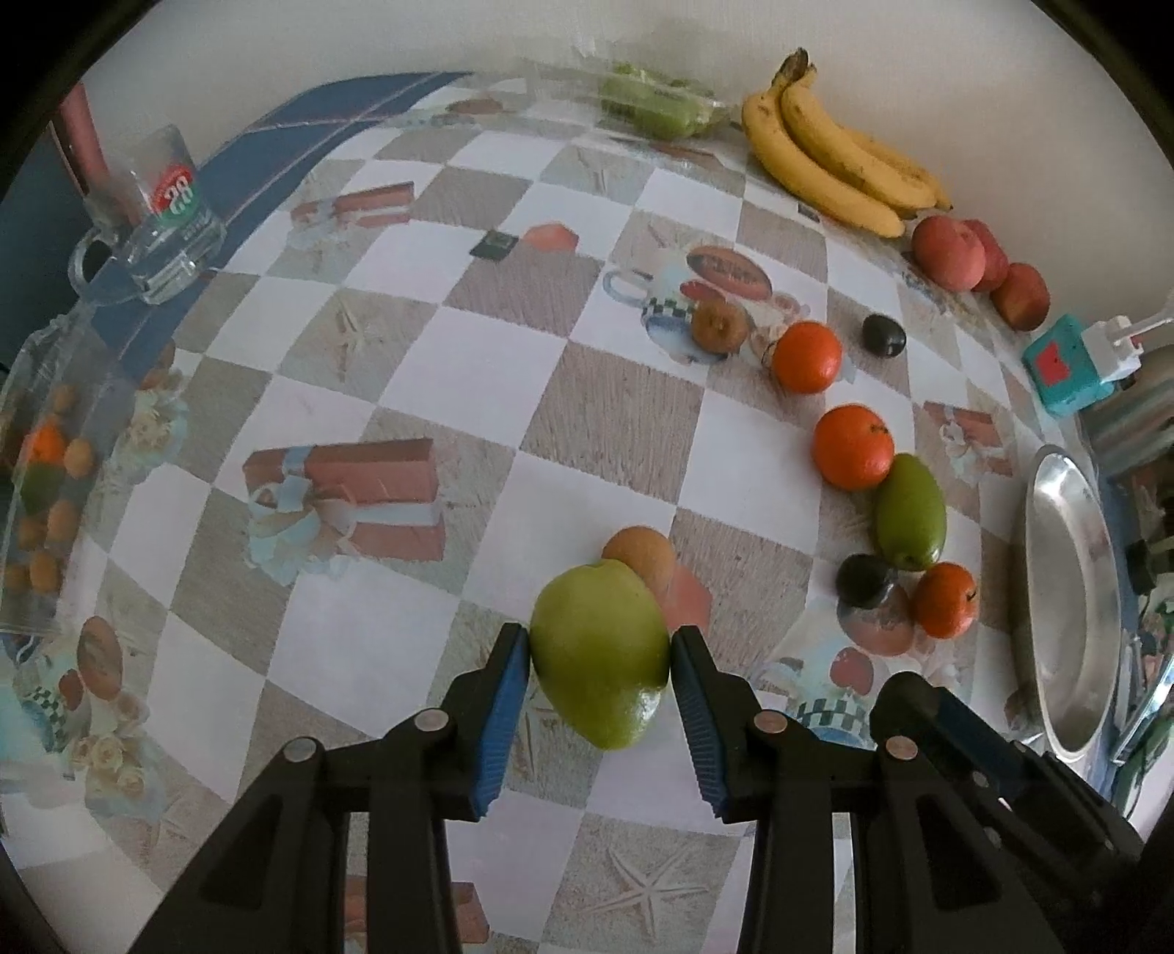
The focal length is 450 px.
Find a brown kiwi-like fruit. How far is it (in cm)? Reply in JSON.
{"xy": [719, 326], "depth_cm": 18.7}
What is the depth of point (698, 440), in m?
0.189
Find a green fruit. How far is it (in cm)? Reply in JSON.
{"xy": [596, 624], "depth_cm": 11.1}
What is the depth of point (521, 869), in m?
0.128
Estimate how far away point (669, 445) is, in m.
0.186
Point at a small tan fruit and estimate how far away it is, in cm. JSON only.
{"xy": [646, 551], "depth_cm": 15.0}
